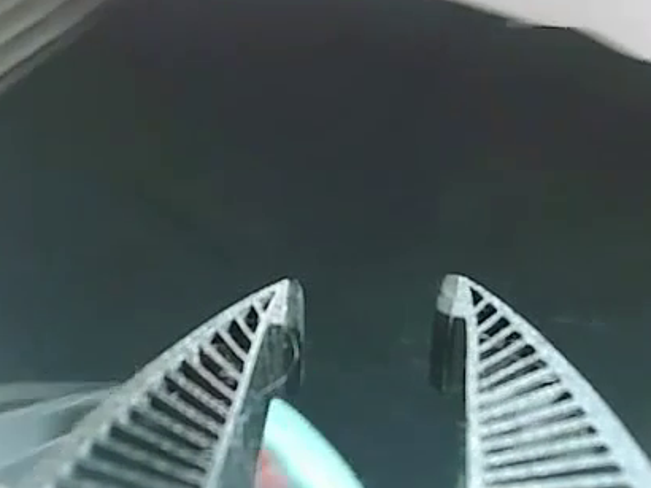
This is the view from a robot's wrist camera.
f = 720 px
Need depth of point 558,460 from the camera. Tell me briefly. 9.1 cm.
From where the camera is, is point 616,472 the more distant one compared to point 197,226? No
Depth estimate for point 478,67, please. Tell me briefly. Maybe 57.9 cm.
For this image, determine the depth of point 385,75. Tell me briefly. It's roughly 59.8 cm from the lens.
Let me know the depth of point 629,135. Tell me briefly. The depth is 50.3 cm.
